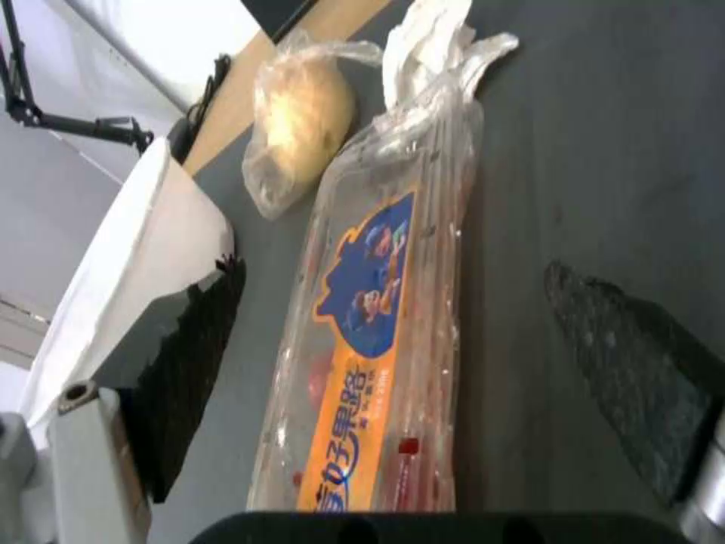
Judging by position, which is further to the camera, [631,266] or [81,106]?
[81,106]

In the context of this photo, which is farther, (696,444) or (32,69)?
(32,69)

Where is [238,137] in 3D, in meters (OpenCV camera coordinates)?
(-0.183, -0.147, 0.533)

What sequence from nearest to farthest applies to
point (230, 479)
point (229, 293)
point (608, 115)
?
point (229, 293), point (608, 115), point (230, 479)

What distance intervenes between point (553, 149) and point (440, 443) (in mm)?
128

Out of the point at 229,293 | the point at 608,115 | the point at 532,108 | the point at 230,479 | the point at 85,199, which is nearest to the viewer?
the point at 229,293

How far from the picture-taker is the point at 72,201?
102.4 cm

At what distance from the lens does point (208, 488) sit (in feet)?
0.915

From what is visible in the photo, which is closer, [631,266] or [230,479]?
[631,266]

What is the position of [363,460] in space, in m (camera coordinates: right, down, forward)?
(0.000, 0.055, 0.143)

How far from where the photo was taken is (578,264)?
15.6 centimetres

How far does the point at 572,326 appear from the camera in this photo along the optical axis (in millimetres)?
110

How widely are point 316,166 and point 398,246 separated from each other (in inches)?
5.72

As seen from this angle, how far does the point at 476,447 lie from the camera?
0.156m

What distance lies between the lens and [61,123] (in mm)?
714

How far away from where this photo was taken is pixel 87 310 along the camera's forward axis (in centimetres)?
41.5

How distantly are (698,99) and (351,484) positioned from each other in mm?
183

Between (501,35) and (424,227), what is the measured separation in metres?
0.124

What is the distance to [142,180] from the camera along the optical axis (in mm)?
406

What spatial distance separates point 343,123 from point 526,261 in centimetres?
18.3

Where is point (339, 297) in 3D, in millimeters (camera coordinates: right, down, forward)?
(-12, 10, 188)

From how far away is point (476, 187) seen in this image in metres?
0.208

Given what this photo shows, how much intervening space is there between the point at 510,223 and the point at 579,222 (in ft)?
0.105
